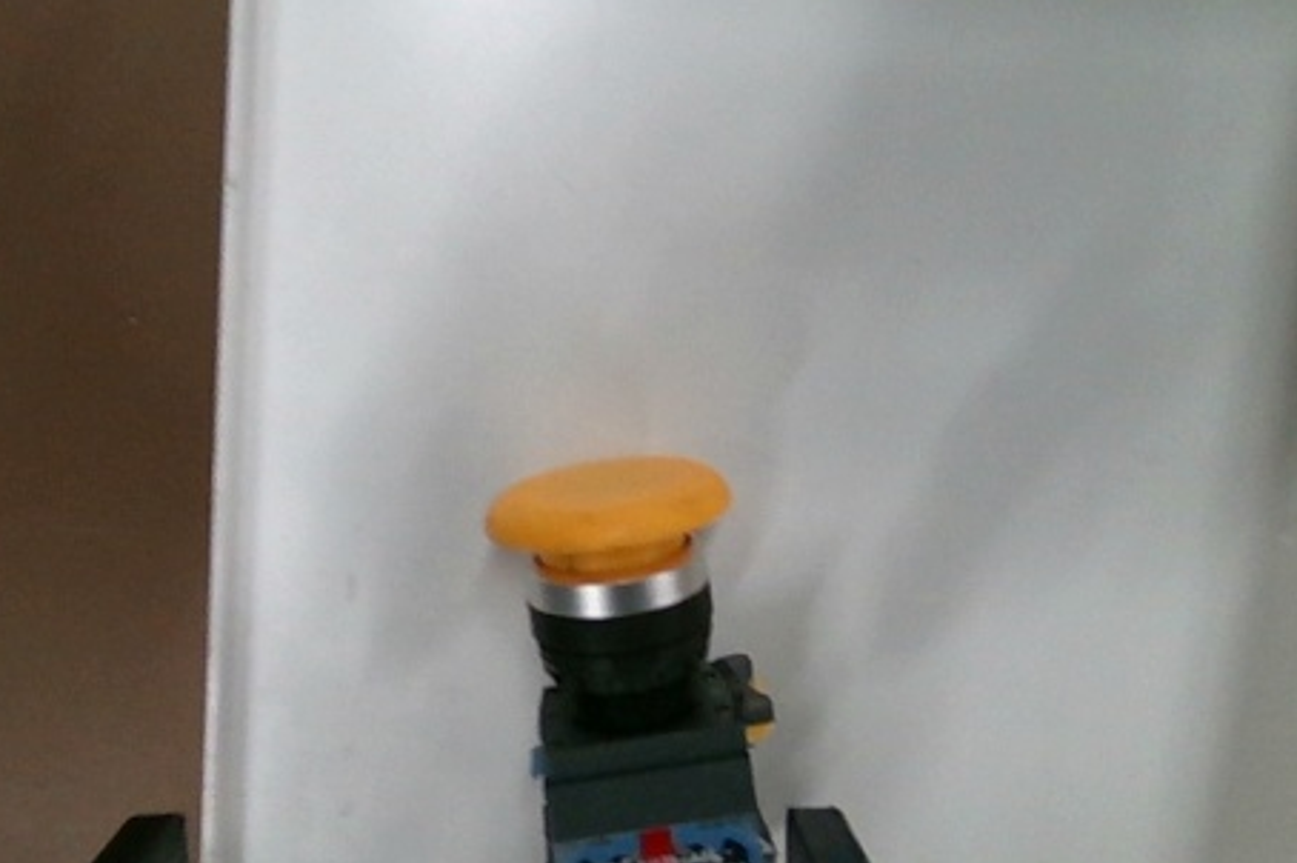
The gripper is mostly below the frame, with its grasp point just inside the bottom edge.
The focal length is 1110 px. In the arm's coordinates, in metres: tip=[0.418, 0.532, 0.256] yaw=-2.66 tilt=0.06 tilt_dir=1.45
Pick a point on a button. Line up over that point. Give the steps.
Button: pixel (629, 687)
Going straight down, the gripper lands at: (512, 689)
Gap right in the image ~ 0.021 m
Gap up in the image ~ 0.013 m
Image right, in the arm's axes = (cos(yaw), sin(yaw)) = (cos(-2.66), sin(-2.66)) = (-0.886, -0.463)
Image up, in the arm's axes = (-sin(yaw), cos(yaw)) = (0.463, -0.886)
Move = gap right * image right + gap up * image up = 0.021 * (-0.886, -0.463) + 0.013 * (0.463, -0.886) = (-0.013, -0.021) m
New position = tip + move = (0.418, 0.532) + (-0.013, -0.021) = (0.405, 0.511) m
Distance to move = sqrt((-0.013)**2 + (-0.021)**2) = 0.025 m
Lined up before the move (within 0.02 m)? 0.025 >= 0.02, so no
